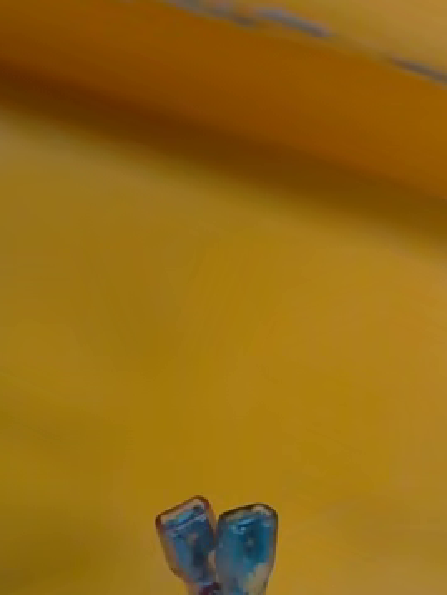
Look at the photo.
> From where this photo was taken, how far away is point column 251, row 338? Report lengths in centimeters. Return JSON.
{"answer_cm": 14.7}
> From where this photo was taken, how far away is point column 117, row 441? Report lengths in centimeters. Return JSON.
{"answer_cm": 15.1}
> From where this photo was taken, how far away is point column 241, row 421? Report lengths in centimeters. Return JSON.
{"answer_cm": 14.9}
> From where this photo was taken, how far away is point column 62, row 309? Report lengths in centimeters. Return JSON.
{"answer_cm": 14.9}
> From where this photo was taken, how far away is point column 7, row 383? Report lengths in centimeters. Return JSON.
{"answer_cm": 15.1}
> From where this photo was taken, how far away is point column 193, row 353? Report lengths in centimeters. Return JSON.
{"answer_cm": 14.8}
